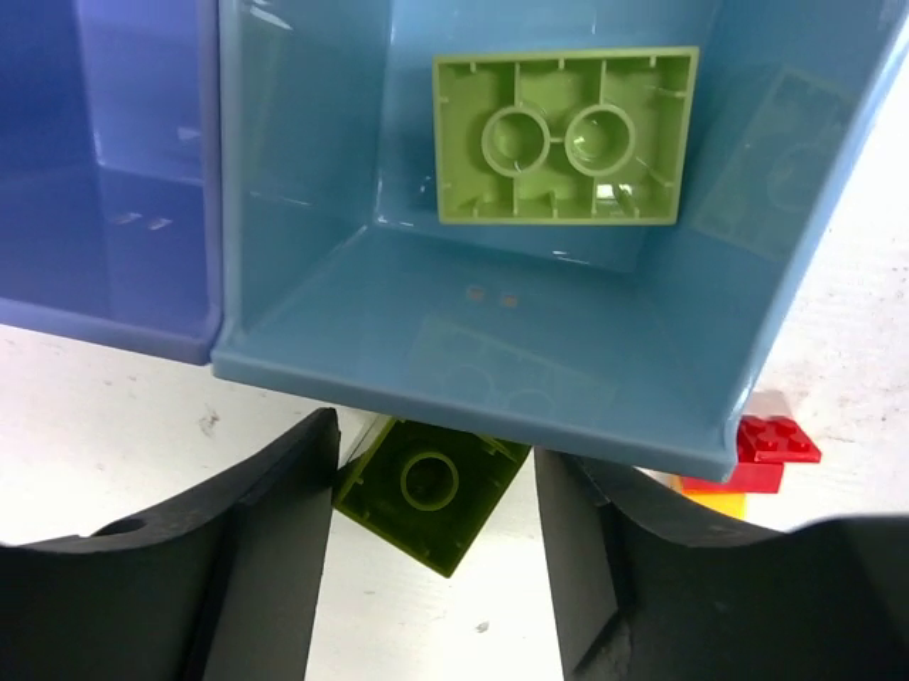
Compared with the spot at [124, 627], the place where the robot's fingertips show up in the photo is higher.
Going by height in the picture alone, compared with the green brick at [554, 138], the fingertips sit lower.
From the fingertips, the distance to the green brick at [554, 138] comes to 3 inches.
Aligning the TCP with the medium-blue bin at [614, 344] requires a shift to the right.
